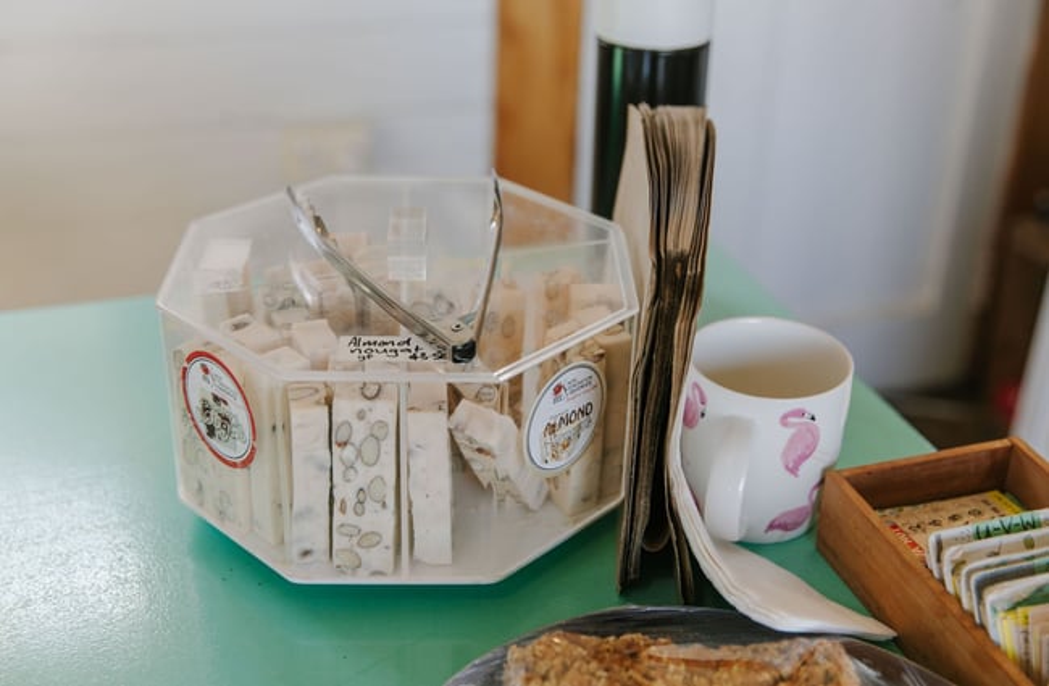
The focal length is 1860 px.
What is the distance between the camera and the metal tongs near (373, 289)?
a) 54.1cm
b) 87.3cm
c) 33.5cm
b)
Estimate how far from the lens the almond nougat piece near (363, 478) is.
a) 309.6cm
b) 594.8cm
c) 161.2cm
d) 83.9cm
d)
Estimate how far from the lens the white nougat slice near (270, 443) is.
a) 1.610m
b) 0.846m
b)
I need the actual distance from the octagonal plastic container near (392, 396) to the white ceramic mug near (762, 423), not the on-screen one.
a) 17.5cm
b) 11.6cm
a)
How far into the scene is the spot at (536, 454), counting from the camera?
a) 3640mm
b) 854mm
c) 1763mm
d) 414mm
b)
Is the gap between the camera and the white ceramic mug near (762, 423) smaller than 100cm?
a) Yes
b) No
a)
